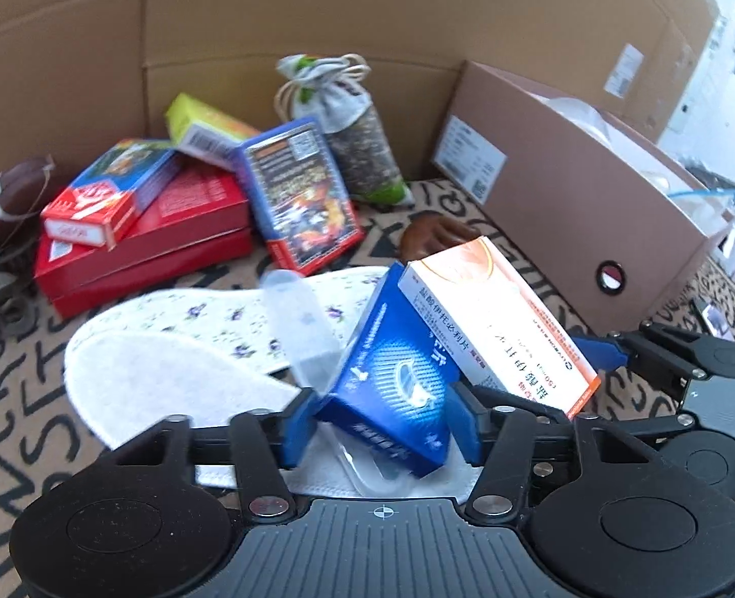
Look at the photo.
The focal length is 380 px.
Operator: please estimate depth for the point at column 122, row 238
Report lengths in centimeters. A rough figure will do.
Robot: 18 centimeters
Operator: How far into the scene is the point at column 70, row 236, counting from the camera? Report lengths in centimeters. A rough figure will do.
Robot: 16 centimeters
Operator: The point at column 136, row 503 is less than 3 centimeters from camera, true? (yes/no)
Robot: no
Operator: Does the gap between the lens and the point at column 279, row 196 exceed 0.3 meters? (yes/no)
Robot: no
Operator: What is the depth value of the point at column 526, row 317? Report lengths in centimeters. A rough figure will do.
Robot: 19 centimeters
